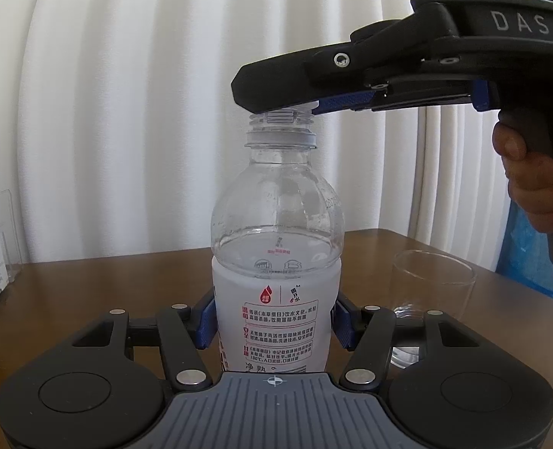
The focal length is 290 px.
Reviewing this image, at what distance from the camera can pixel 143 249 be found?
0.444 meters

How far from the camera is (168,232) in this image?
1.515 ft

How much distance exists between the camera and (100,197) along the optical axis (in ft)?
1.270

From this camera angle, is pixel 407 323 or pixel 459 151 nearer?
pixel 407 323

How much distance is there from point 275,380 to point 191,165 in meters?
0.435

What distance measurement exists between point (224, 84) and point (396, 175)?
448 mm

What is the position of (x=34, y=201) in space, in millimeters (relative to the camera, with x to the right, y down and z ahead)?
(-373, -37, 324)

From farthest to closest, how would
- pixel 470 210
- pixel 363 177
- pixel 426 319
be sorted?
pixel 470 210 → pixel 363 177 → pixel 426 319

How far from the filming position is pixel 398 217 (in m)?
0.680

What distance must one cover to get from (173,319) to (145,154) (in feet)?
1.290

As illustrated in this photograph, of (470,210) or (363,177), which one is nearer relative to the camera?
(363,177)

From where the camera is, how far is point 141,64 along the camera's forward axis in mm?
368

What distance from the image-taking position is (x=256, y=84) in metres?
0.090

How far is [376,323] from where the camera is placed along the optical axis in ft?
0.292

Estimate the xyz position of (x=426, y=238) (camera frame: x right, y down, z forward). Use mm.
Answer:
(389, 35, 670)

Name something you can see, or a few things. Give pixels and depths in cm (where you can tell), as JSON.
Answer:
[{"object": "clear water bottle", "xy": [275, 251]}, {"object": "brown table", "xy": [96, 286], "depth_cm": 30.2}, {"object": "empty clear glass", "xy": [434, 286]}, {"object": "bare neck threads", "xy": [280, 120]}, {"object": "blue bag", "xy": [539, 251]}]

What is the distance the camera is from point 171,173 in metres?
0.440

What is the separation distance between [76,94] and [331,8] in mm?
511
